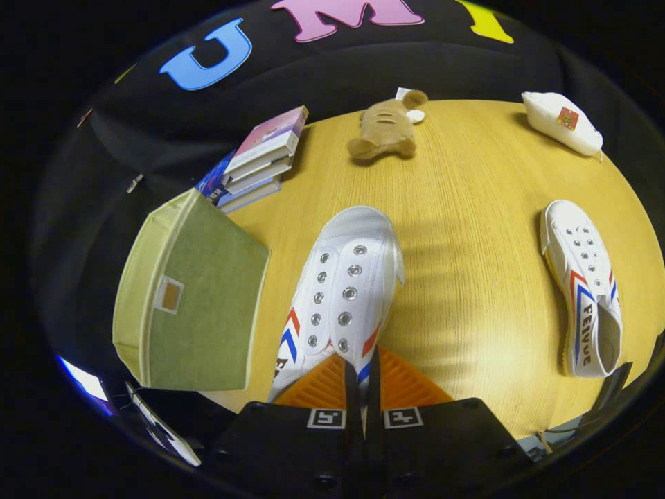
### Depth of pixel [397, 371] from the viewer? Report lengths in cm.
10.1 cm

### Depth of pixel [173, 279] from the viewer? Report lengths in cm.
19.8 cm

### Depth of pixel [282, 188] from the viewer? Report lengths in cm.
46.1 cm

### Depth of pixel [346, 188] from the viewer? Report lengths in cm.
37.4 cm

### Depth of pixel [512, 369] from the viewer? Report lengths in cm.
14.0 cm

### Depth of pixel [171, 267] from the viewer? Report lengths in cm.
19.7 cm

